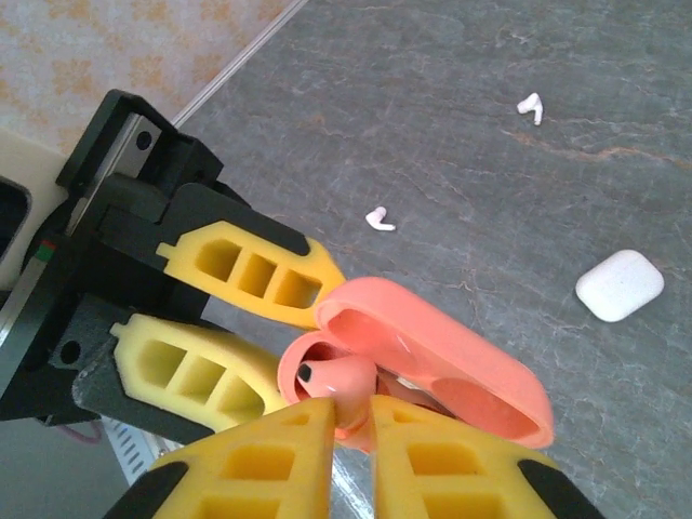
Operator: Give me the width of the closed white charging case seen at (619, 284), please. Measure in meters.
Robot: About 0.060 meters
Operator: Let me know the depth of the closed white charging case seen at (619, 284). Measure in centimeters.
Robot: About 33.7 centimeters
